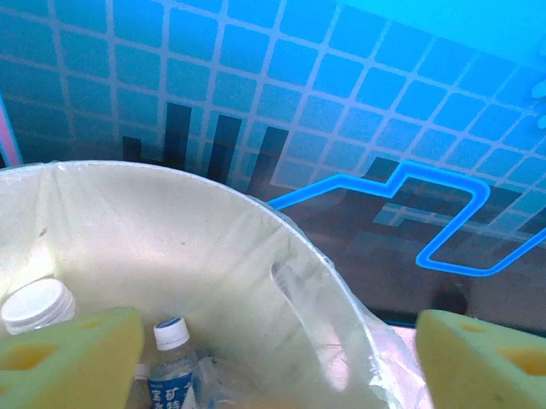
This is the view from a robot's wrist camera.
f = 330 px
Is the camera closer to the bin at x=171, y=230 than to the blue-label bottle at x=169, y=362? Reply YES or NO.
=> YES
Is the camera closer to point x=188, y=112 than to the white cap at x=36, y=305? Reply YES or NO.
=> NO
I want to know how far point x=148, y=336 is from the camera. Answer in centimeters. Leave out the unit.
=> 31.2
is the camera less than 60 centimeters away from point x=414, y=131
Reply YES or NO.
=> YES
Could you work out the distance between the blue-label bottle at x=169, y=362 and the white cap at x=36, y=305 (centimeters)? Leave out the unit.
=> 12.7
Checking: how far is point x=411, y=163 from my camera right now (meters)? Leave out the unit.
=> 0.321
